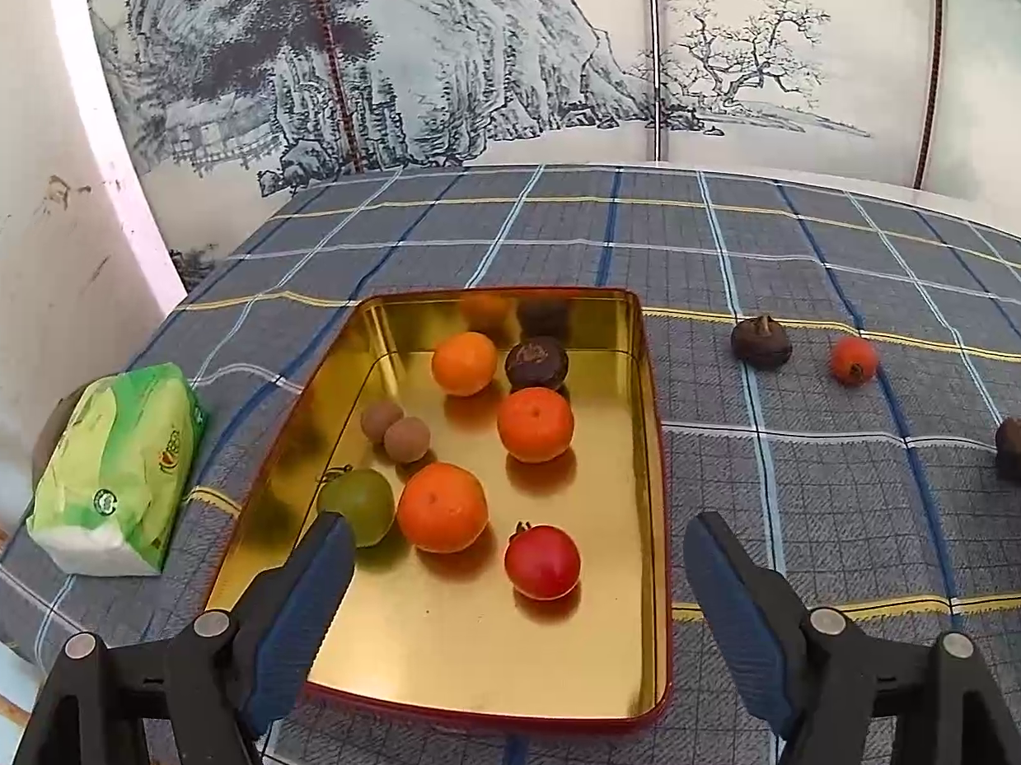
To head to the dark brown fruit at (539, 361), should the green tomato at (360, 495) move down or up in the image? -> up
Compared with the green tomato at (360, 495), is the red tomato at (544, 562) on the right or the left in the picture? -> right
In the camera view, which way is the dark brown fruit at (539, 361) from the green tomato at (360, 495): left or right? -> right
